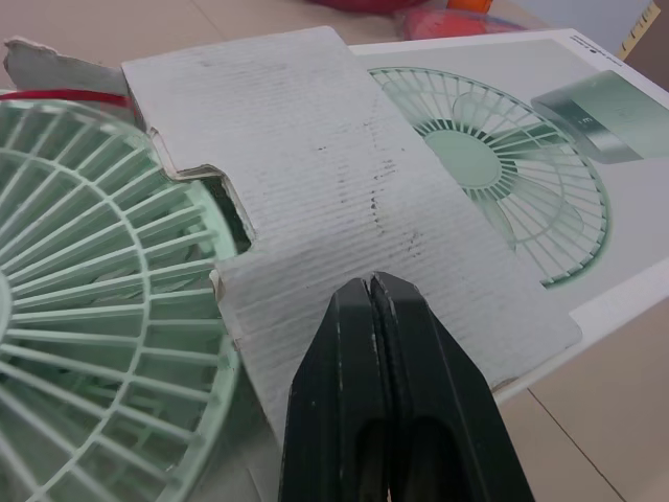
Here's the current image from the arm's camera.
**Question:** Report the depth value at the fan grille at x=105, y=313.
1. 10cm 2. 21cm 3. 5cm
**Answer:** 1

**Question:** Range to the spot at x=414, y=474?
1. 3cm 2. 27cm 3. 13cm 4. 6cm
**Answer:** 4

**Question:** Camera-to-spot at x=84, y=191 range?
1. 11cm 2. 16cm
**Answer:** 1

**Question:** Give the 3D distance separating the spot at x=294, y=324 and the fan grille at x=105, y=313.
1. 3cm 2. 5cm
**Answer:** 2

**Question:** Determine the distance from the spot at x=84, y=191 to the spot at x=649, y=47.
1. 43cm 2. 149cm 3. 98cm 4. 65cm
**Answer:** 1

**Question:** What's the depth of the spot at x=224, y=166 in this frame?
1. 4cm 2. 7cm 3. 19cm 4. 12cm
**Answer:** 4

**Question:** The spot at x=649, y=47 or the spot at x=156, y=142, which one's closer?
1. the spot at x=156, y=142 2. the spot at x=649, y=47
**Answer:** 1

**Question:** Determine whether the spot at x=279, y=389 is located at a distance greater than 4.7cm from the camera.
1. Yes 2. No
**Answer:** 1

